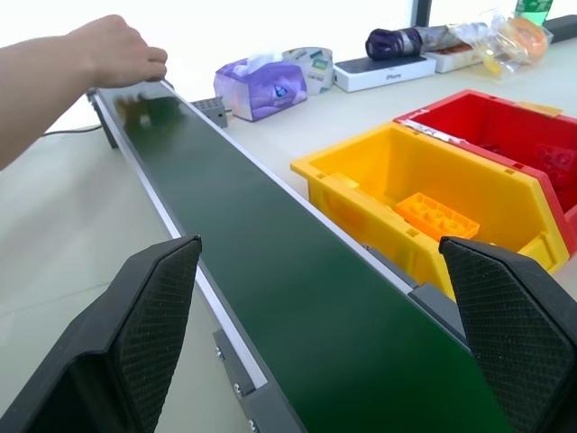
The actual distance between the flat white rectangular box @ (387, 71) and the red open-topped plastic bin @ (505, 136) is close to 306 mm.
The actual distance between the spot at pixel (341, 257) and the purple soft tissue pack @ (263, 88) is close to 398 mm.
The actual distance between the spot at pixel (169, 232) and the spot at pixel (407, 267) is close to 152 mm.
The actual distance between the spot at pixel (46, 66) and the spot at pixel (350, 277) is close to 332 mm.
